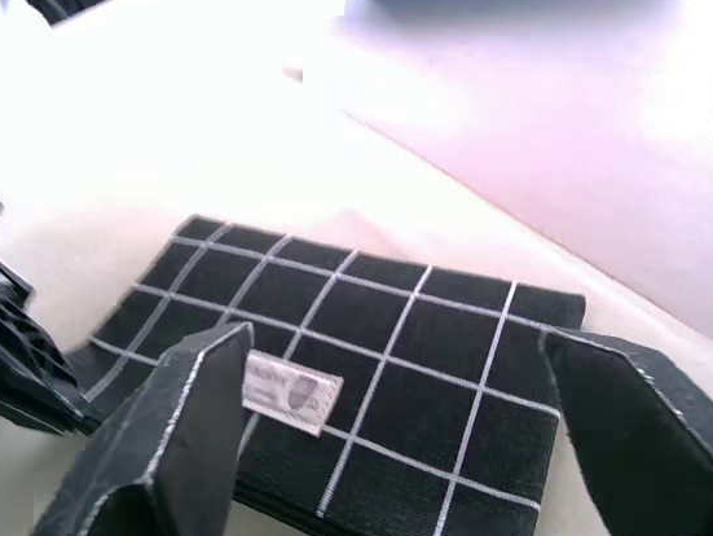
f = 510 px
Question: In terms of depth, which comes first from the camera: pixel (197, 60) or pixel (196, 222)?
Answer: pixel (196, 222)

Question: Is it the case that pixel (463, 515) is closer to the camera than pixel (592, 478)? True or false?
Answer: False.

Question: Estimate how far from the lens pixel (282, 528) is. (Unit: mm) Just the number.
Answer: 177

